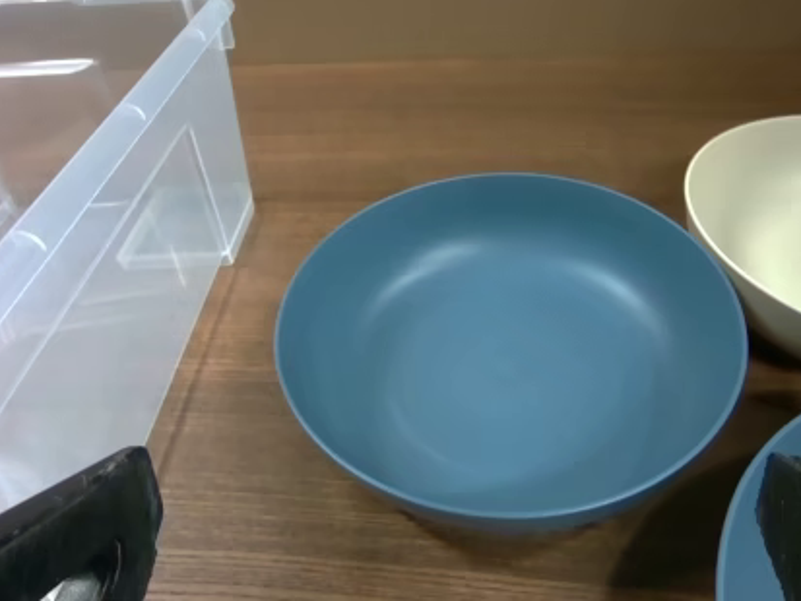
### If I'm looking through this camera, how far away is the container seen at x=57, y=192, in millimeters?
It's 201 mm away.

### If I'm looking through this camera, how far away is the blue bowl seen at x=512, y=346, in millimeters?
It's 313 mm away.

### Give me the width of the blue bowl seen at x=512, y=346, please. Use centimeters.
Around 18.9 cm across.

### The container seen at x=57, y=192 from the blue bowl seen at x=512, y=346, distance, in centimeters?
That's roughly 20.1 cm.

